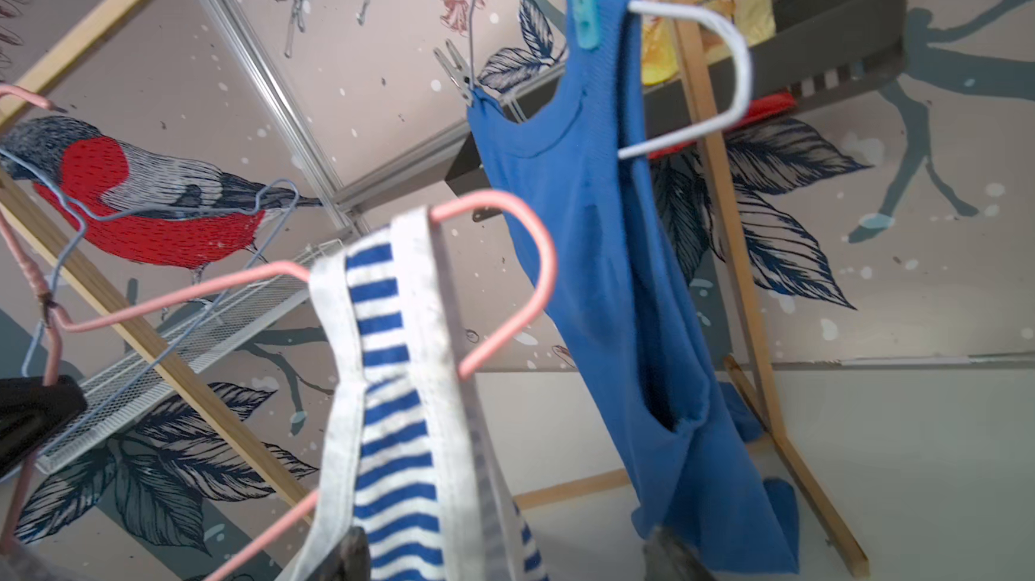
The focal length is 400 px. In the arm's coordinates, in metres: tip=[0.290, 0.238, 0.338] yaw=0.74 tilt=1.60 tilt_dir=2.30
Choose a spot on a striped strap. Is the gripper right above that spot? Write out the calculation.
Striped strap: pixel (402, 434)
Going straight down, the gripper lands: below the image
Error right in the image ≈ -0.026 m
Error up in the image ≈ 0.028 m
Image right, in the arm's axes = (cos(yaw), sin(yaw)) = (cos(0.74), sin(0.74)) = (0.738, 0.674)
Image up, in the arm's axes = (-sin(yaw), cos(yaw)) = (-0.674, 0.738)
Move = error right × image right + error up × image up = -0.026 × (0.738, 0.674) + 0.028 × (-0.674, 0.738) = (-0.038, 0.003) m
New position = tip + move = (0.290, 0.238) + (-0.038, 0.003) = (0.252, 0.241) m
Length of the move = √((-0.038)² + 0.003²) = 0.038 m
Lined up (within 0.02 m)? 0.038 ≥ 0.02, so no
